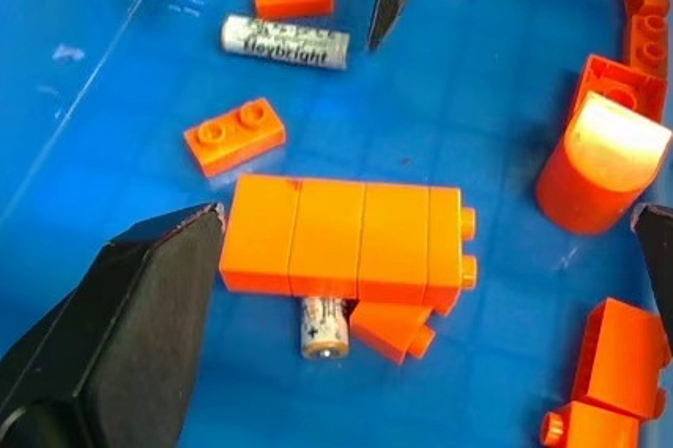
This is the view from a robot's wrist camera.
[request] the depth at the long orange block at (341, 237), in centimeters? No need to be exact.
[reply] I'd say 17 cm.
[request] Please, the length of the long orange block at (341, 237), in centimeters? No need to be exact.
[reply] around 3 cm
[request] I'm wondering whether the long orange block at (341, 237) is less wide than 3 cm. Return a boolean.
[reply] true
